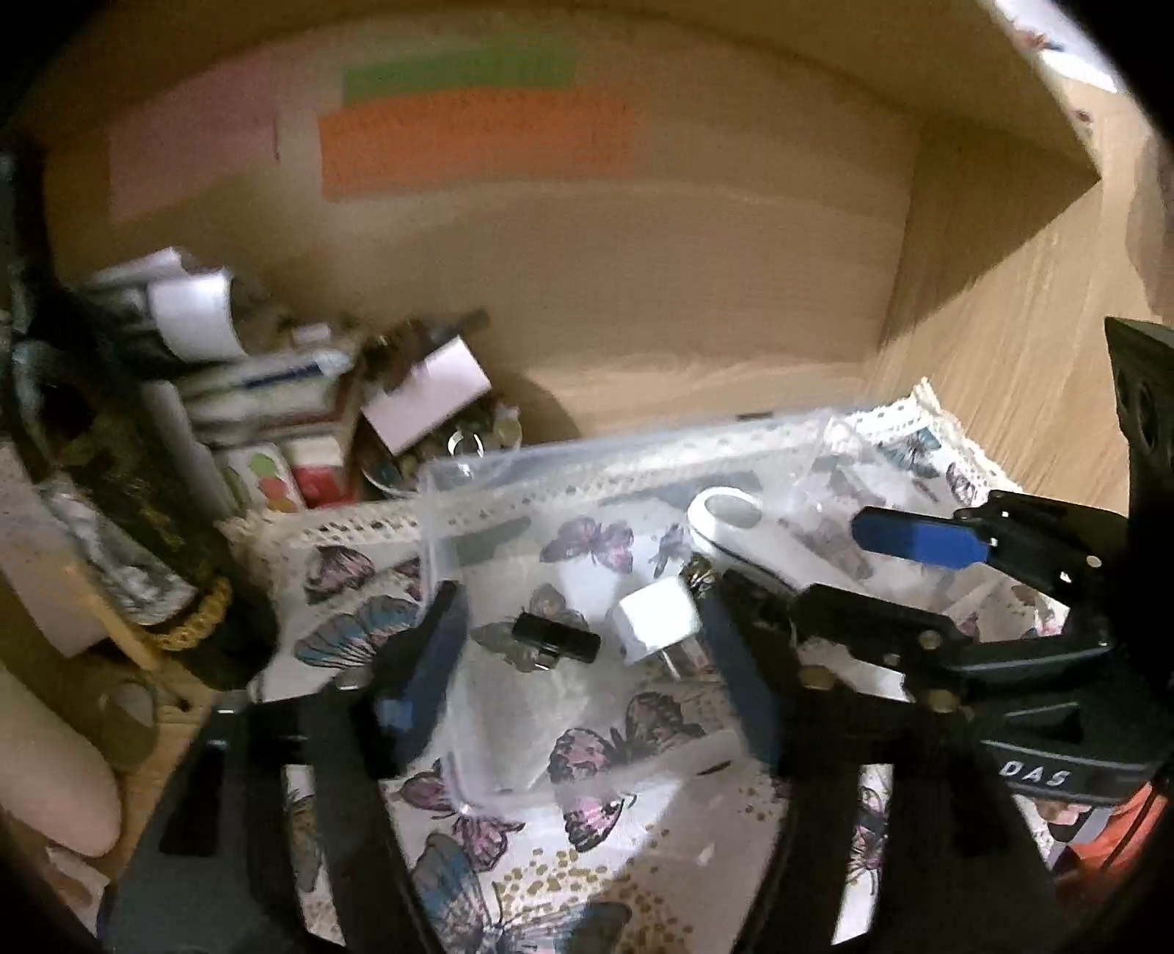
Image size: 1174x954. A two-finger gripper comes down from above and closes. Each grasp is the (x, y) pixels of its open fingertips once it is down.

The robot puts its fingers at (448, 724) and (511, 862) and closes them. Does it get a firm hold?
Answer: Yes

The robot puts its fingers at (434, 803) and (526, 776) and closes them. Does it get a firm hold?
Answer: Yes

